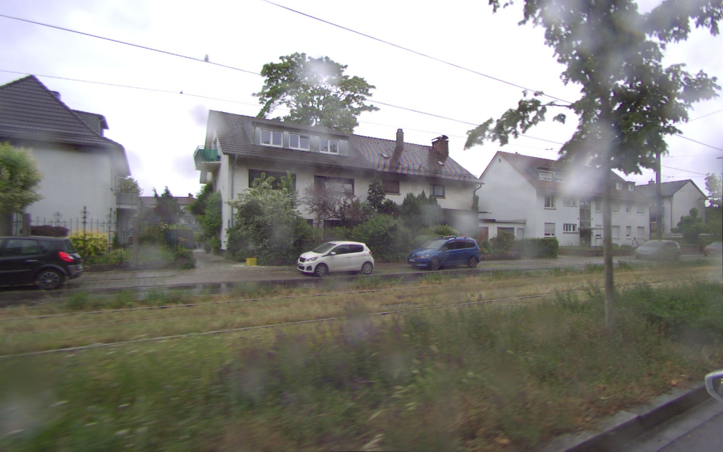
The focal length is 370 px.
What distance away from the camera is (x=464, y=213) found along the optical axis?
107 ft

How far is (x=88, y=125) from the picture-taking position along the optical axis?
22213 mm

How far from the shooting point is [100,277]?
44.8 feet

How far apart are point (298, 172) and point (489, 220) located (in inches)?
804

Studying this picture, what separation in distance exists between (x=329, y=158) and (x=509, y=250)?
49.4 ft

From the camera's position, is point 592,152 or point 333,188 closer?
point 592,152

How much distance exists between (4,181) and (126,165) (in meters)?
14.3

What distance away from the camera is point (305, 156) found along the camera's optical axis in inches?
982

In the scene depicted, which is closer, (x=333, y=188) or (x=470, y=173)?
(x=333, y=188)

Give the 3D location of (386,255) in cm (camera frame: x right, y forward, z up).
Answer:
(138, 2277, -160)

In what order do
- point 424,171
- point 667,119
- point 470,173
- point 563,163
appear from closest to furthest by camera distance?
1. point 667,119
2. point 563,163
3. point 424,171
4. point 470,173

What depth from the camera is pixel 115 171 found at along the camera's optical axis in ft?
94.0

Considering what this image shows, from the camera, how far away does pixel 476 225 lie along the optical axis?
33.2 m

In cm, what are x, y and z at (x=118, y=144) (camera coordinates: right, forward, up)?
(-1461, 2204, 484)

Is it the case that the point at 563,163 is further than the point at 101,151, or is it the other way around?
the point at 101,151

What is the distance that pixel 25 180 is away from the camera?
16.8 meters

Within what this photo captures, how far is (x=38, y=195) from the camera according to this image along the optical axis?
17530 mm

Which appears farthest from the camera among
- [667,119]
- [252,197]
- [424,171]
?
[424,171]

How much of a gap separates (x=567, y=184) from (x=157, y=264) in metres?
40.2

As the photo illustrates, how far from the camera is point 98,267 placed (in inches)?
615

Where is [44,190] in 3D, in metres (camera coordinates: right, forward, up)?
(-17.96, 20.81, 2.06)

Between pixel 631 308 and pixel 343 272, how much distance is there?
41.1 ft

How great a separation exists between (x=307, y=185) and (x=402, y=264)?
9367 millimetres
